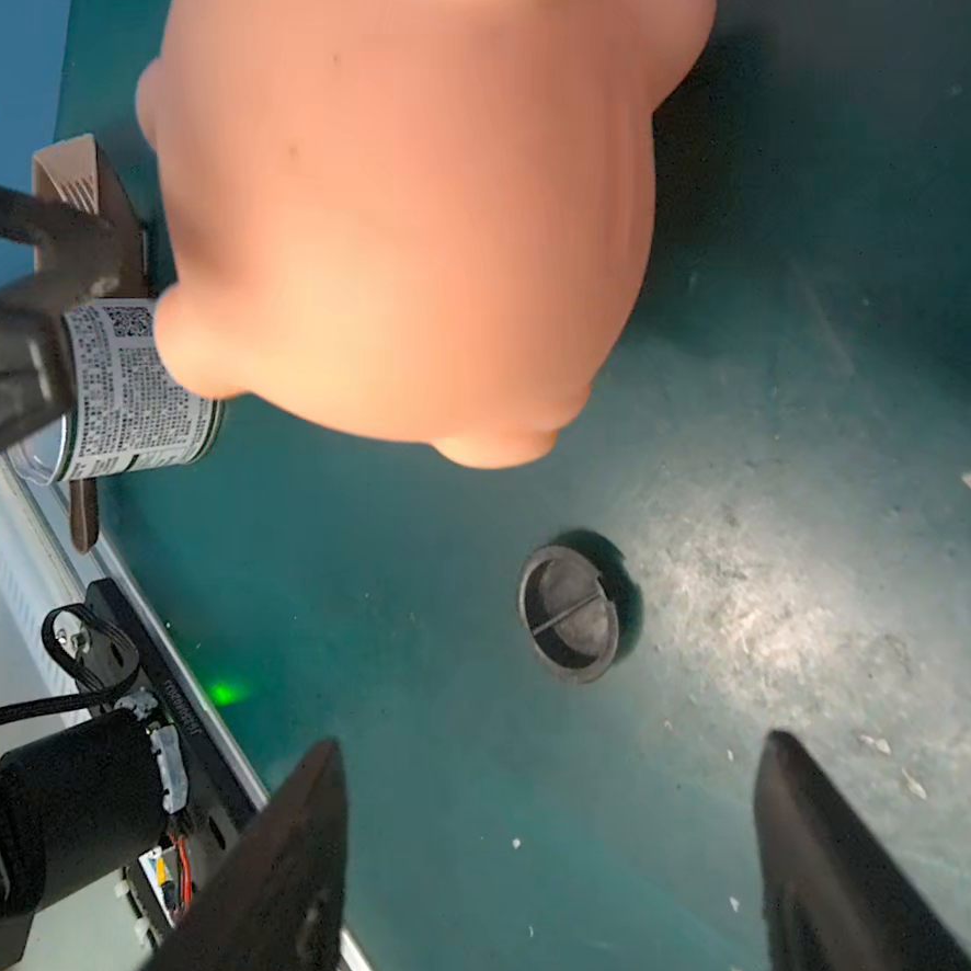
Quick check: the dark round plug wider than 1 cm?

yes

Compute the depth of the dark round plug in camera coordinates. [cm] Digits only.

20.7

